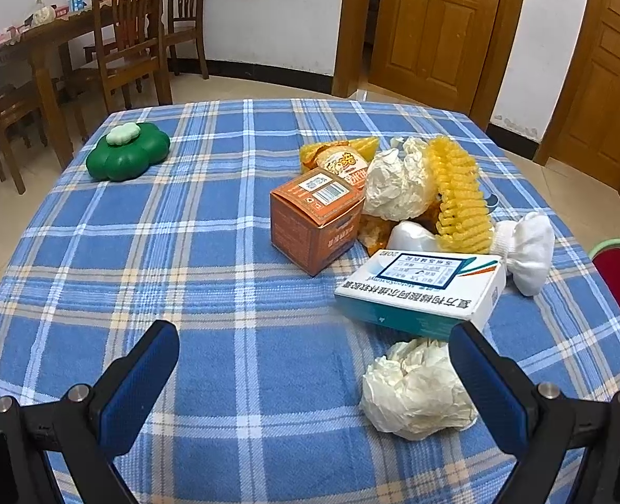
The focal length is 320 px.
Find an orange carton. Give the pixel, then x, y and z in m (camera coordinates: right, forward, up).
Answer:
[314, 219], at (0.003, 0.182, 0.018)

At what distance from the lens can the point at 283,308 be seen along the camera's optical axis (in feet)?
0.65

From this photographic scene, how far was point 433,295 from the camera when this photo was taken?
14.5 cm

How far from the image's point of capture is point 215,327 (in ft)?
0.61

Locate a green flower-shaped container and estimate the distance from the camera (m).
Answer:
[127,151], 0.268 m

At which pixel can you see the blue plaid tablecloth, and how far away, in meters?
(215, 250), 0.226 meters

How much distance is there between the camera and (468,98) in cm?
167.0

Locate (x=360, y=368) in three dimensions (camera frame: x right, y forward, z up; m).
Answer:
(0.028, 0.172, -0.066)

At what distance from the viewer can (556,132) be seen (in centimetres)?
136.7

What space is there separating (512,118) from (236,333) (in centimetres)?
191.8

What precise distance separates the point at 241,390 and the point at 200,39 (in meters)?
2.34

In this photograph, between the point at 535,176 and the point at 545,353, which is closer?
the point at 545,353

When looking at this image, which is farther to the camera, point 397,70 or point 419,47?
point 397,70

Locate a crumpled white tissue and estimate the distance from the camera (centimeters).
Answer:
[417, 389], 13.0 centimeters

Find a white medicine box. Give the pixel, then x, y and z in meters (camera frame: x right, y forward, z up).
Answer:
(419,287), at (0.055, 0.155, -0.018)

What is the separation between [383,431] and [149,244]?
20.3cm

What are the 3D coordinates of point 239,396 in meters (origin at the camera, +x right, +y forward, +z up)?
(-0.038, 0.158, -0.078)

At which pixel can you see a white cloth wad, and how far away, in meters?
(532, 250), 0.190 meters

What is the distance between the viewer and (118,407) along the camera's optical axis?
0.06 meters

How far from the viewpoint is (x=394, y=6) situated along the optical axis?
1.58 m

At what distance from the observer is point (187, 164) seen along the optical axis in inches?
11.72

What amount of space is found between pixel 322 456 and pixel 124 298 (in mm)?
159
